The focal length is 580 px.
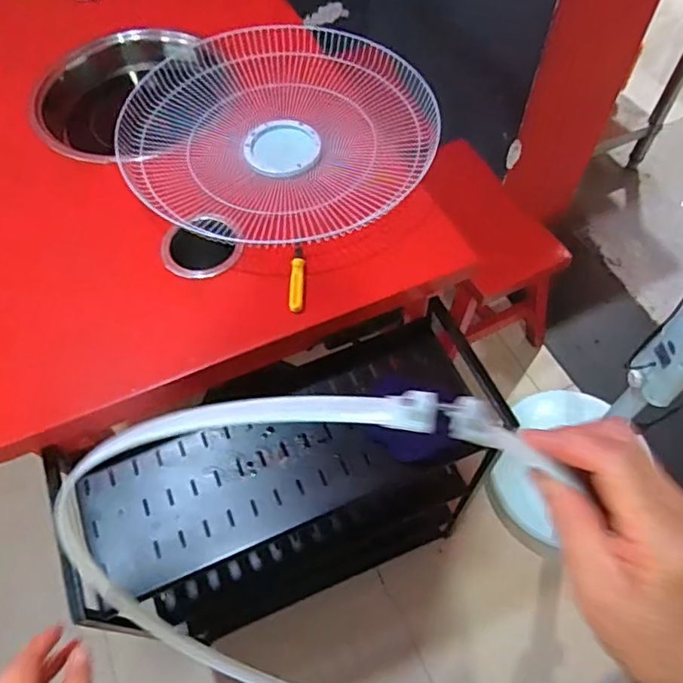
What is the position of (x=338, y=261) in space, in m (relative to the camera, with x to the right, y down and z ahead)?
(-0.005, -0.115, 0.833)

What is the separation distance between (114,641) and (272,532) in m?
0.657

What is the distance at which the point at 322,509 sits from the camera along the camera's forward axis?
77.1 cm

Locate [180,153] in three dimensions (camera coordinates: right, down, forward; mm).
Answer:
(-255, -298, 917)

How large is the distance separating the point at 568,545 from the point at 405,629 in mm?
1067

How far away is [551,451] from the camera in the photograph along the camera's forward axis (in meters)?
0.279

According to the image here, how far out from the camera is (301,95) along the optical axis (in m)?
1.002

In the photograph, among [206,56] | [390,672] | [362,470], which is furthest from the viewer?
[390,672]

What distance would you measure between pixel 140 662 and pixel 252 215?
0.920 meters

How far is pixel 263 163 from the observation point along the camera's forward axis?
914mm

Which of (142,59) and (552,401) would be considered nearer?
(142,59)

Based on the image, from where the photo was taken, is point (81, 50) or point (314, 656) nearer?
point (81, 50)

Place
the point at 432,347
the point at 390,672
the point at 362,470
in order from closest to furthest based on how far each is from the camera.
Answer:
the point at 362,470
the point at 432,347
the point at 390,672

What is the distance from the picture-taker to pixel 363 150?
0.921 m

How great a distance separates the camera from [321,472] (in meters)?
0.787

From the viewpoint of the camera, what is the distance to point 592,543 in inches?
10.68

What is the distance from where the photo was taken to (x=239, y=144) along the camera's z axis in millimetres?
935

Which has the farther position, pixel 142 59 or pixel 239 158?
pixel 142 59

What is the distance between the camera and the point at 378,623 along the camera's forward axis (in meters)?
1.235

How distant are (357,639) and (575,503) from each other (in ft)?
3.656

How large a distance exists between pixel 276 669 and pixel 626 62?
1.529m

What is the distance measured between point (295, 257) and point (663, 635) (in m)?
0.649

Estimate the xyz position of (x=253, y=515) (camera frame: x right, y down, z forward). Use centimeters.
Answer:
(-11.5, 22.7, 75.7)
